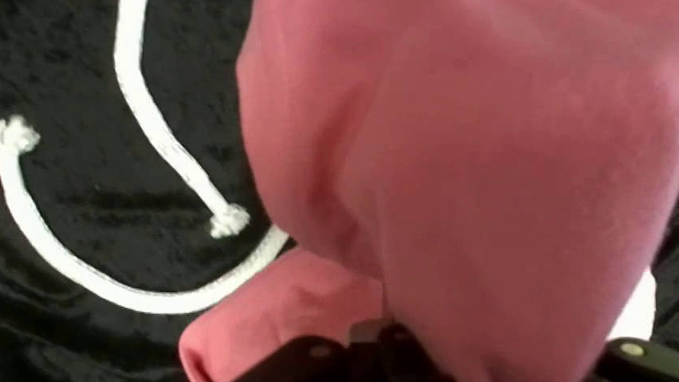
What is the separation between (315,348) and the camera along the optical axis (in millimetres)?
119

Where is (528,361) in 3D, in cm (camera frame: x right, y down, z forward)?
(3.7, 3.3, 11.4)

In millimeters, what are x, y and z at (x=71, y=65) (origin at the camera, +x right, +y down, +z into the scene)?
(-149, -69, 330)

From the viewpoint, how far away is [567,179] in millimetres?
111

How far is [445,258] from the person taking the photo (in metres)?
0.121

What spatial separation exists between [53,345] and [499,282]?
35.2cm

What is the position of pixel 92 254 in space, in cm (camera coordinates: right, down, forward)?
(-15.4, 4.0, 36.3)

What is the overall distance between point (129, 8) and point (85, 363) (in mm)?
233

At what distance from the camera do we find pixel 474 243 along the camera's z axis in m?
0.118

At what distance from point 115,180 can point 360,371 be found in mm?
277

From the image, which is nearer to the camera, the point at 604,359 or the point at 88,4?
the point at 604,359

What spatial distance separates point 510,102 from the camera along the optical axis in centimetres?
11.7

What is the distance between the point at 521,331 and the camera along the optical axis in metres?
0.113

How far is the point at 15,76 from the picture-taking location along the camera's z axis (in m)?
0.327

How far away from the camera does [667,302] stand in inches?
17.61

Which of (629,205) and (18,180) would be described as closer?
(629,205)

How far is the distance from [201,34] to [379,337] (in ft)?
0.836

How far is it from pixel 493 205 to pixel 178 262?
29.5 cm

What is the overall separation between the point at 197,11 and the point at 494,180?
25.8 centimetres

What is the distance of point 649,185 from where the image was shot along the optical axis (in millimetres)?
108

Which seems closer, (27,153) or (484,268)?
(484,268)
